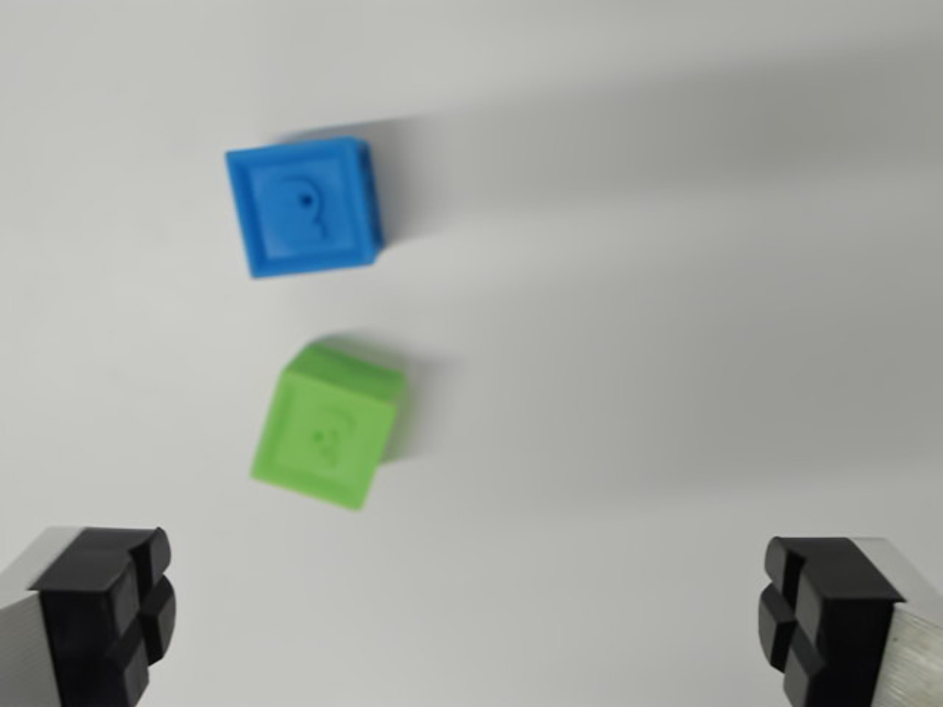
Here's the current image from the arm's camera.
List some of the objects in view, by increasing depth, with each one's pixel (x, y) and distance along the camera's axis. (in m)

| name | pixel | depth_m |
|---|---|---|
| blue cube block | [311, 205] | 0.318 |
| green cube block | [330, 420] | 0.339 |

